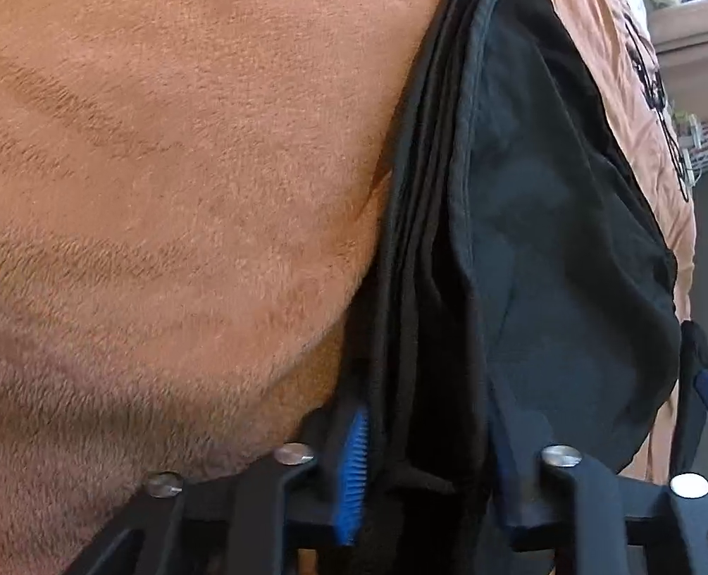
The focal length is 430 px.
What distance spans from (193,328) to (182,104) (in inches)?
1.93

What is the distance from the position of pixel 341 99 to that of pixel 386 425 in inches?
3.61

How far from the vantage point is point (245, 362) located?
0.304 ft

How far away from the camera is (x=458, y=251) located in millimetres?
119

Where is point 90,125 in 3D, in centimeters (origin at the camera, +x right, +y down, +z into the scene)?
(-5.5, -3.1, 7.2)

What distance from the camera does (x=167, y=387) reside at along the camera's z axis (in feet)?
0.262

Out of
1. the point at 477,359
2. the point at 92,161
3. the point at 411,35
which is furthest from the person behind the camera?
the point at 411,35

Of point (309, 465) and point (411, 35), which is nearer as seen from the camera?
point (309, 465)

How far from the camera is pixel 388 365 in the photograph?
10.9 cm

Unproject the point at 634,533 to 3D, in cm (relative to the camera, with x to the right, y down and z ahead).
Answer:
(4.8, 4.6, 5.7)

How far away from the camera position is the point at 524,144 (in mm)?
188

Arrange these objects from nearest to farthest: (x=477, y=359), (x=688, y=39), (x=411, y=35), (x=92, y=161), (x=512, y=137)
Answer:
1. (x=92, y=161)
2. (x=477, y=359)
3. (x=411, y=35)
4. (x=512, y=137)
5. (x=688, y=39)

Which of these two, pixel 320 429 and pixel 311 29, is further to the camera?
pixel 311 29

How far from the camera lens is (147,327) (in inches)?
3.12

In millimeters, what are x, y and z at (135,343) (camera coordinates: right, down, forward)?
(-43, 11, 77)

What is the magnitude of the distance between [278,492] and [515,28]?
239mm

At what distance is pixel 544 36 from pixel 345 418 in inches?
9.63

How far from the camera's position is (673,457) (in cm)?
55.0

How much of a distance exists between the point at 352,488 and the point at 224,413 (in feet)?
0.105

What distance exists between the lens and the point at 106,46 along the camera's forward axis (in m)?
0.072

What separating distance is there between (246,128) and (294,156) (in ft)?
0.050

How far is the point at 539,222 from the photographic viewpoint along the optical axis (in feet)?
0.639

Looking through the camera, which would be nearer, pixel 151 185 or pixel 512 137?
pixel 151 185
